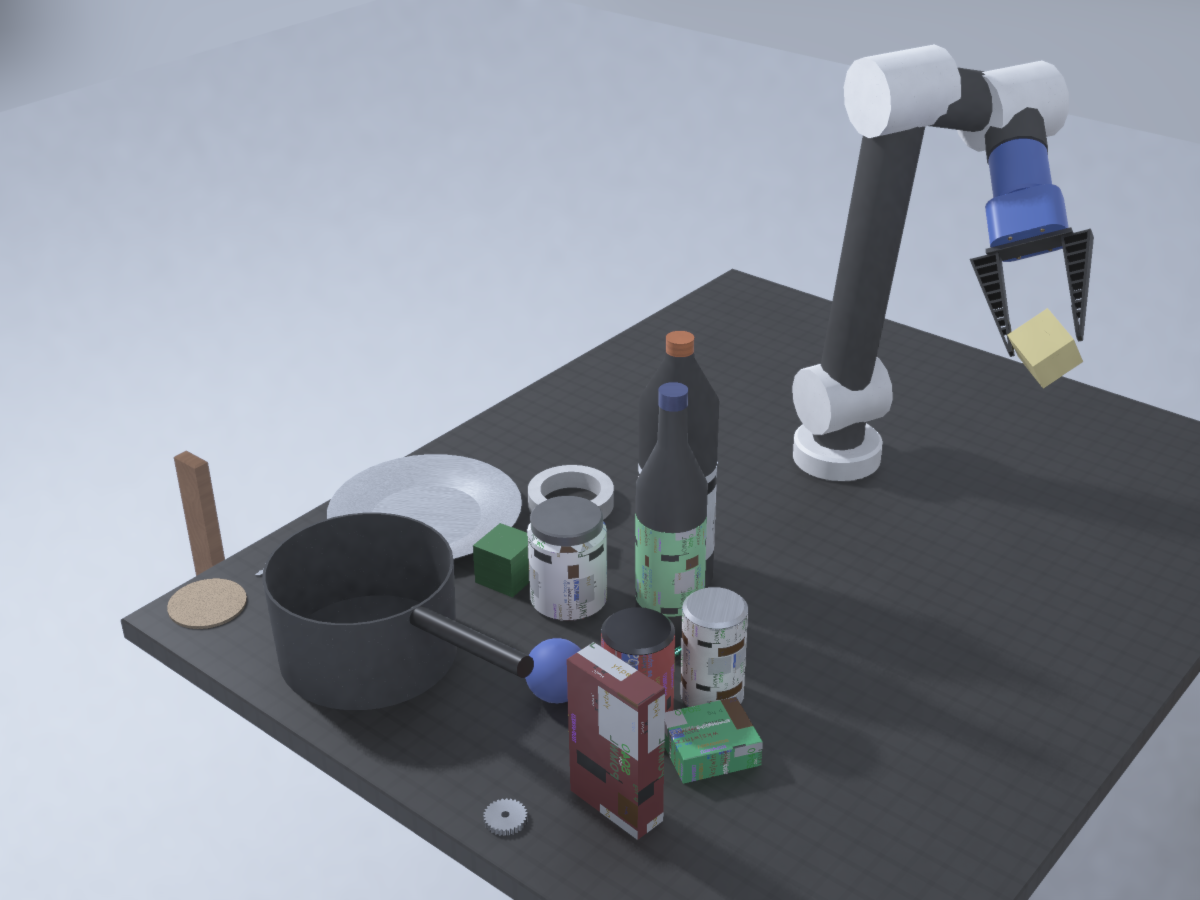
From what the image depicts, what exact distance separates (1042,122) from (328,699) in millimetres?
994

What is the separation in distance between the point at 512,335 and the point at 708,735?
2842mm

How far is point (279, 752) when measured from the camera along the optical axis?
2.825m

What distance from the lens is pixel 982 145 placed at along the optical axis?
1688mm

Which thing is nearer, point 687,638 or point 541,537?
point 687,638

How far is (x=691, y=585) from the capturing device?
5.313ft

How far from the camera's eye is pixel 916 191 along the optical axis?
5096 millimetres

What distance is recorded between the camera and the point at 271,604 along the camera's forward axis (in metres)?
1.548

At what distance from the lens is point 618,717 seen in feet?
4.445

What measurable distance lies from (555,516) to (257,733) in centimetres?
142.9

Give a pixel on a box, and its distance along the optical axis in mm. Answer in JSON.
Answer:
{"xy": [711, 740], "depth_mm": 1480}

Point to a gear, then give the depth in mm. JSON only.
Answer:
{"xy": [508, 811], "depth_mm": 1436}

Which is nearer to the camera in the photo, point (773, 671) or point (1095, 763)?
point (1095, 763)

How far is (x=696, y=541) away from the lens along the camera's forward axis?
1593 millimetres

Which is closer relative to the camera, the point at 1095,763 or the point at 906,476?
the point at 1095,763

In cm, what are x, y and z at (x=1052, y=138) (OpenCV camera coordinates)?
(165.2, -113.7, 550.6)

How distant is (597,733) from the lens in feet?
4.565

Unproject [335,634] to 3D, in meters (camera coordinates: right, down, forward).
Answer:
(-0.266, 0.185, 1.514)

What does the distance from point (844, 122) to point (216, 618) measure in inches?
174.54
